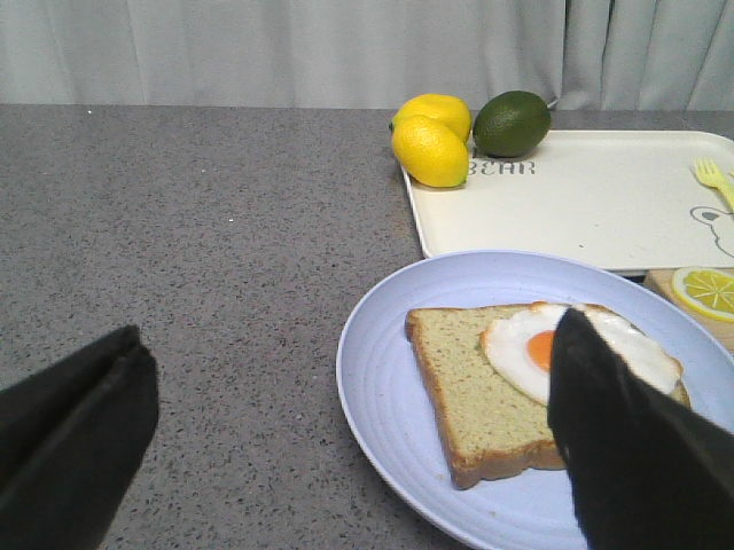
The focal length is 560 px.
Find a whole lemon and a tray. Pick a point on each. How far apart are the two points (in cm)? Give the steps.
Whole lemon: pixel (427, 148), depth ≈ 51.3 cm
Tray: pixel (613, 201), depth ≈ 53.1 cm
Difference in the image plane ≈ 18.2 cm
Depth difference = 53.1 - 51.3 = 1.8 cm
Distance = √(difference in the image plane² + depth difference²) = √(18.2² + 1.8²) = 18.3 cm
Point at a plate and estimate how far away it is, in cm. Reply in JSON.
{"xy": [521, 512], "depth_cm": 26.7}
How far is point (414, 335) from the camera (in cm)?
34.7
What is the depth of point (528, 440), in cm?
27.6
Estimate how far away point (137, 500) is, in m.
0.271
